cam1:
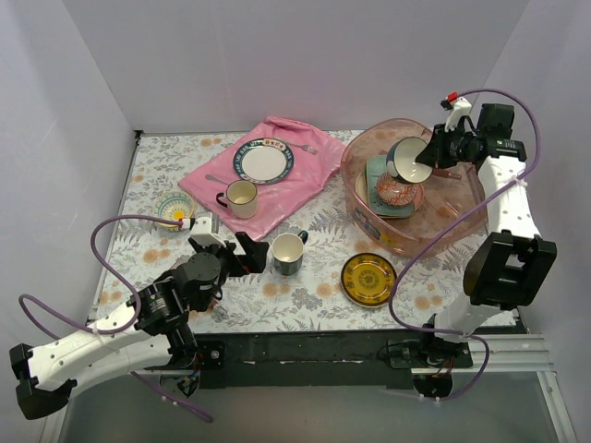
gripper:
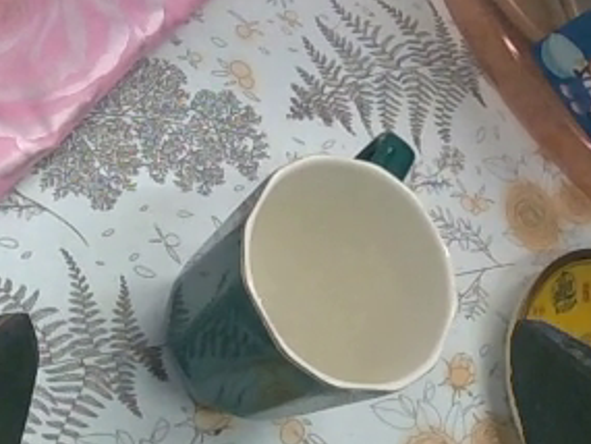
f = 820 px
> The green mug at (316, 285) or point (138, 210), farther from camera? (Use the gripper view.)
That's point (138, 210).
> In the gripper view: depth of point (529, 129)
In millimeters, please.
Depth: 494 mm.
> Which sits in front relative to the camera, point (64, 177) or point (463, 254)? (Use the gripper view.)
I'd say point (64, 177).
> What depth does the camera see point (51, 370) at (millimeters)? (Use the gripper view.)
Close to 325 mm.
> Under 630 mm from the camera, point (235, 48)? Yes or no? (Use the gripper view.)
yes
